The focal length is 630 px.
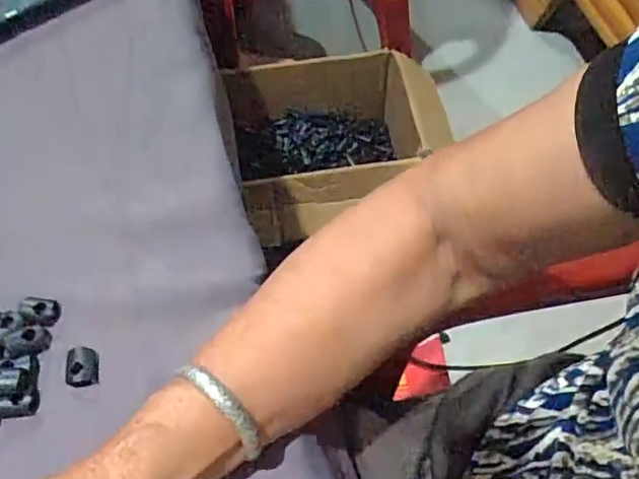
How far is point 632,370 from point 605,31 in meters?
1.220

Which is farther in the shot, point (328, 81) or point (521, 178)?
point (328, 81)

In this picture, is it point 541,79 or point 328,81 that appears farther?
point 541,79

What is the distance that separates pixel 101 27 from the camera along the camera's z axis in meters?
0.457

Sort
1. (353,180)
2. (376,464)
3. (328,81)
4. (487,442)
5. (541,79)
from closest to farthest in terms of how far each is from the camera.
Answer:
(487,442), (376,464), (353,180), (328,81), (541,79)

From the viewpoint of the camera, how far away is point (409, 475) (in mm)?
413

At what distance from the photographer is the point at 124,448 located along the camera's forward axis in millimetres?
253

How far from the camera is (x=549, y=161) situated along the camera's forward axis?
11.58 inches

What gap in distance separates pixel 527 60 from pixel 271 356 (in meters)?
1.122

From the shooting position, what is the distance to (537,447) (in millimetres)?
335

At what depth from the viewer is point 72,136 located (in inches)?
18.55

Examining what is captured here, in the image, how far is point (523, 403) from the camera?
383mm

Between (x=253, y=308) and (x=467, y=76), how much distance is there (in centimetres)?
102.0

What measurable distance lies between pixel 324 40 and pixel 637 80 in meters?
1.093

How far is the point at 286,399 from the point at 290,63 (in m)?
0.688

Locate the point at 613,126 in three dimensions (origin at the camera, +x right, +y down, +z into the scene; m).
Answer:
(0.125, -0.048, 0.266)

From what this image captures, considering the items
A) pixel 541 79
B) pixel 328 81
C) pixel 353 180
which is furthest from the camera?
pixel 541 79

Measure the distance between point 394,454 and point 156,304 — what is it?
0.616ft

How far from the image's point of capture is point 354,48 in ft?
4.595

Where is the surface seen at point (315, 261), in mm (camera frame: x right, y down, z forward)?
(-2, 11, 319)

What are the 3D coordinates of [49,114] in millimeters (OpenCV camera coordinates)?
(-199, -92, 461)

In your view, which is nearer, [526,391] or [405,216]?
[405,216]

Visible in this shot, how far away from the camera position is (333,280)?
0.308 metres
